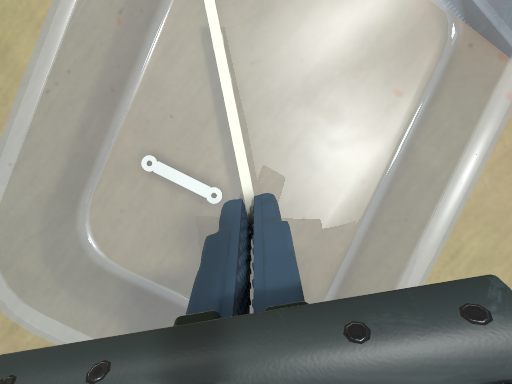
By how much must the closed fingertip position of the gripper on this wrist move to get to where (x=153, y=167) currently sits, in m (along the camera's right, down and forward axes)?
(-0.067, -0.028, 0.052)

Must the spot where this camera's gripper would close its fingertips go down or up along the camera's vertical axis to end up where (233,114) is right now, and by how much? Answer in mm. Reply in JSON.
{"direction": "up", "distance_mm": 50}

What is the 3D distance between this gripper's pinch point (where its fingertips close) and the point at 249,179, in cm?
1.7

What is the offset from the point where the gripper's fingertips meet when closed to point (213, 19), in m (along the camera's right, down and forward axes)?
(-0.020, -0.099, 0.002)

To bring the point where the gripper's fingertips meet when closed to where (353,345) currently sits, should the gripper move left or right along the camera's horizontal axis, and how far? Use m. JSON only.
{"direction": "right", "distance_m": 0.019}

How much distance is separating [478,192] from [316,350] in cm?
20.0

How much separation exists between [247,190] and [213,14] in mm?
91

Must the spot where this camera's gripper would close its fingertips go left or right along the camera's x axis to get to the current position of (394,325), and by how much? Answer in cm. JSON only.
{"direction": "right", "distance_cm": 2.7}

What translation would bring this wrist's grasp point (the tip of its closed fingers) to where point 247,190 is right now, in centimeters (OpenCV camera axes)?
(-0.2, -1.2, 0.0)

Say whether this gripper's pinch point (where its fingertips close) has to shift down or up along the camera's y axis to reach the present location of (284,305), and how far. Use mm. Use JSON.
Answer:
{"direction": "down", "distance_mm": 19}

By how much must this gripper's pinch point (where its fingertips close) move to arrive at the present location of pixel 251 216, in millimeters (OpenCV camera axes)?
(0, 1, 0)

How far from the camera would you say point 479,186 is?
0.198 metres

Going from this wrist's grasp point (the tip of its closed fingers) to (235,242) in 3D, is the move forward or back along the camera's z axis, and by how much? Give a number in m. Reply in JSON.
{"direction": "back", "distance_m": 0.038}

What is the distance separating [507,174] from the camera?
0.197 m

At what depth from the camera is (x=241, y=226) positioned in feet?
0.418

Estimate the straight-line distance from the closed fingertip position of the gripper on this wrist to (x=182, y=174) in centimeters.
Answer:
7.3

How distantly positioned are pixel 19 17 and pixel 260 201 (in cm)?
22.1

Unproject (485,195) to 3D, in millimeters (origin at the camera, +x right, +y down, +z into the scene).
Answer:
(151, 2, 198)

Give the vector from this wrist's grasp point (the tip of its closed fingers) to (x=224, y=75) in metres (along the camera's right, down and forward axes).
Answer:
(-0.014, -0.070, 0.001)

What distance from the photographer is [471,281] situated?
0.195 ft
